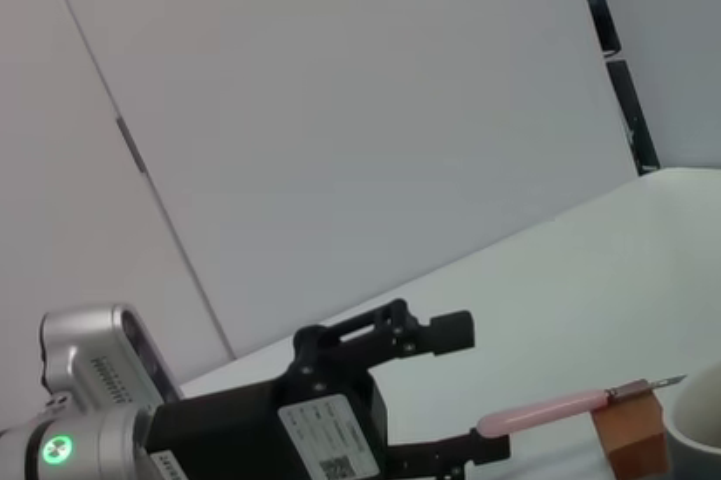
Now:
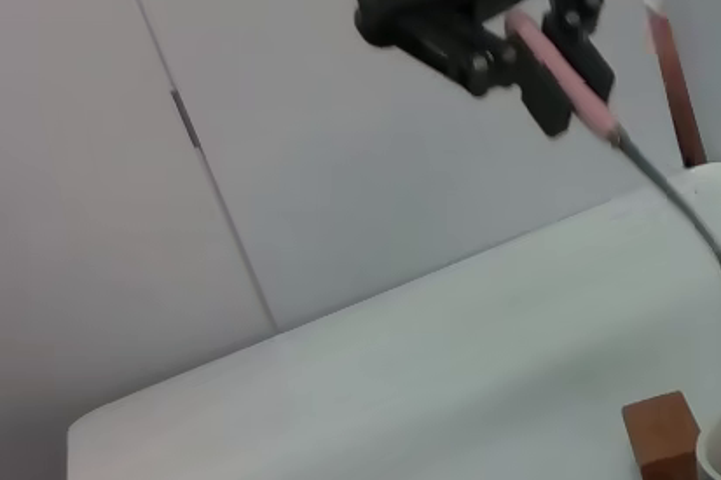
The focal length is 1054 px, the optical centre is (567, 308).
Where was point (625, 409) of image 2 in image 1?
[591, 402]
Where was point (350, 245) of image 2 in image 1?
[306, 265]
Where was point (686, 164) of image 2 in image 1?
[641, 172]
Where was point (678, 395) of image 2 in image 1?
[642, 382]
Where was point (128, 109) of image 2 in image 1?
[72, 135]
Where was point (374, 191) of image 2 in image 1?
[328, 209]
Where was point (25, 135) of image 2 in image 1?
out of view
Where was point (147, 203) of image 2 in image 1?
[96, 230]
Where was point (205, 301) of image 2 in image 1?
[159, 328]
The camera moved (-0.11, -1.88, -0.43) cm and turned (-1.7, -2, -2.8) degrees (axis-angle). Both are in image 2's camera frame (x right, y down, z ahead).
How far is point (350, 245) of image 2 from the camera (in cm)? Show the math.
Match in image 1: (306, 265)
Lens distortion: small
Corrected for the turn = (306, 265) rotated by (1.7, 2, 2.8) degrees = (347, 222)
Parallax in y = 222 - 245 = -23 px
Pixels from centre = 222 - 308 = -86 px
Depth = (focal length · move down - pixels from centre · move ahead) / parallax = (1054 · (-1.88) - (-86) · (-0.43)) / (-23) = (-1981.52 - 36.98) / (-23) = -2018.5 / (-23) = 87.8 cm
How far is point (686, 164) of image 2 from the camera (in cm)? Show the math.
Match in image 1: (641, 172)
Lens distortion: small
Corrected for the turn = (641, 172) rotated by (1.7, 2, 2.8) degrees = (686, 144)
Parallax in y = 144 - 164 = -20 px
Pixels from centre = 144 - 308 = -164 px
Depth = (focal length · move down - pixels from centre · move ahead) / parallax = (1054 · (-1.88) - (-164) · (-0.43)) / (-20) = (-1981.52 - 70.52) / (-20) = -2052.04 / (-20) = 102.6 cm
